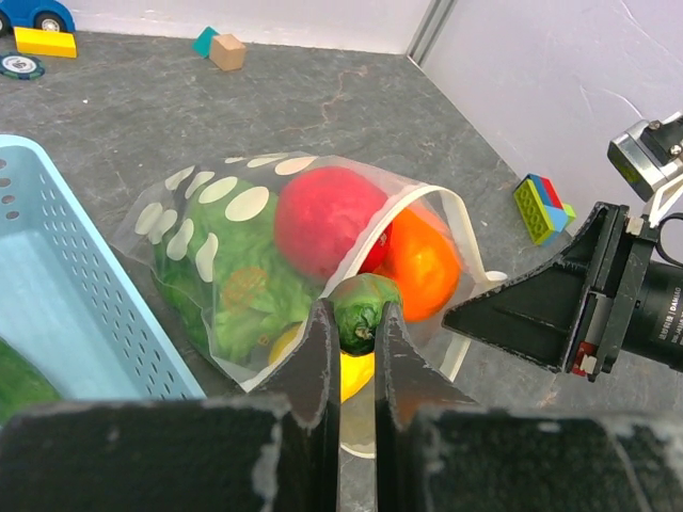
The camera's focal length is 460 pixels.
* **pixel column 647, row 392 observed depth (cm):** 49.9
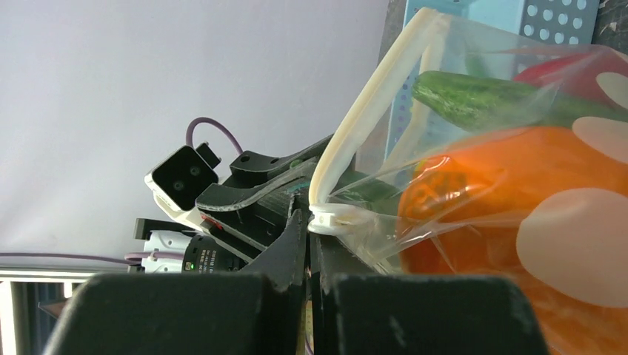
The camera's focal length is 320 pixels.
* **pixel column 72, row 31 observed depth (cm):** 68.3
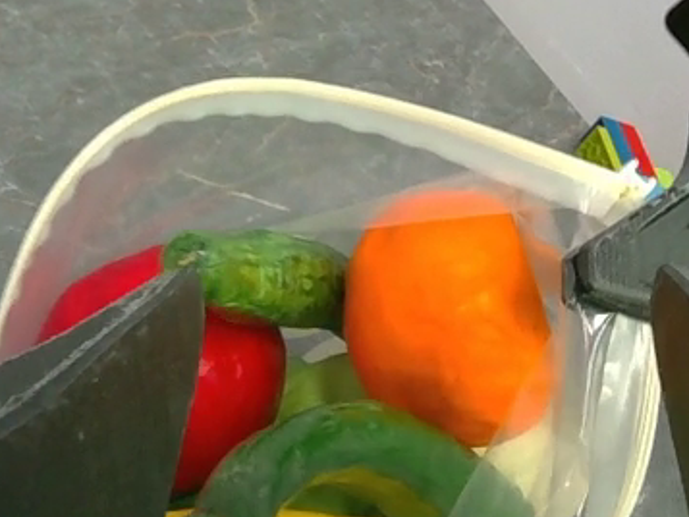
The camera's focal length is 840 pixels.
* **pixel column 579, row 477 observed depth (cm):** 18.5
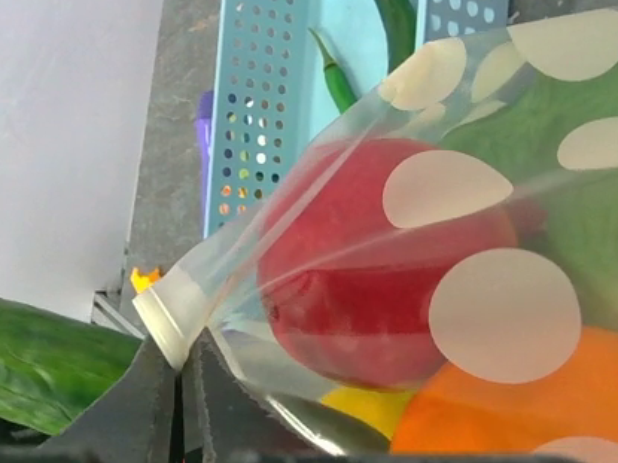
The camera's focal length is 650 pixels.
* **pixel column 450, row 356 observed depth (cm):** 16.5
